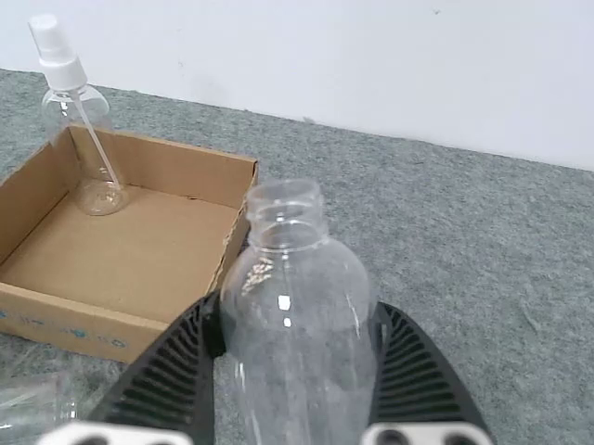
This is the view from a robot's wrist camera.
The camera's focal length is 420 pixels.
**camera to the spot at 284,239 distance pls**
11.5 centimetres

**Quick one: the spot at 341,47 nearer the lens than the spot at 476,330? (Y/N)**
N

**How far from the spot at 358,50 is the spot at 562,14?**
18.3 centimetres

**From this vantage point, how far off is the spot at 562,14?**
37.1 centimetres

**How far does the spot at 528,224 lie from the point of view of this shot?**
40.1 centimetres

